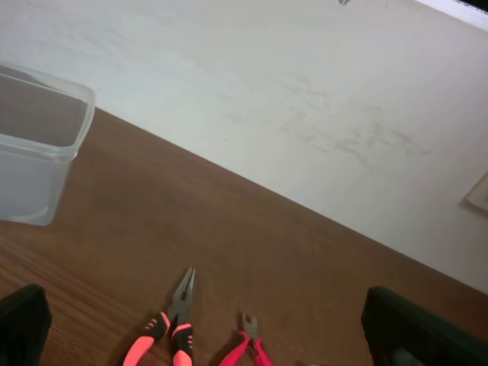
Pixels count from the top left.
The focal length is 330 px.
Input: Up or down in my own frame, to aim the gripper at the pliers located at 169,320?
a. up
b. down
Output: b.
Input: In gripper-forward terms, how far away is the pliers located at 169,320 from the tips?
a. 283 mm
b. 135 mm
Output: b.
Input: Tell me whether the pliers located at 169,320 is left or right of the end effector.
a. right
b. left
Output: b.
